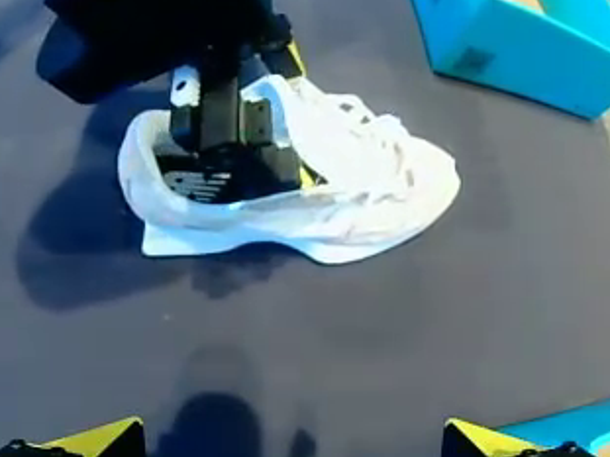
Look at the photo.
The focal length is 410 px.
camera to the surface at <405, 403> distance pls
Roughly is fine. Spell it out. Thirty-three centimetres.
Could you estimate how far the shoe at <328, 197> is from the camera? Roughly is fine. Spell it out. Twenty-eight centimetres.
Say the depth of the surface at <393, 385>. Roughly is fine. Spell it out. Thirty-three centimetres.
how far away is the surface at <595, 310> from the camera in this shot
Roughly is fine. Spell it out. Forty-one centimetres.
Can you tell me whether the surface at <383, 18> or the surface at <561, 263> is closer to the camera? The surface at <561, 263>.
Let me know the depth of the surface at <505, 197>. Roughly is fine. Spell it out. Forty-three centimetres.
Would you say the surface at <40, 275> lies more than 50 centimetres from where the camera is? (yes/no) No.
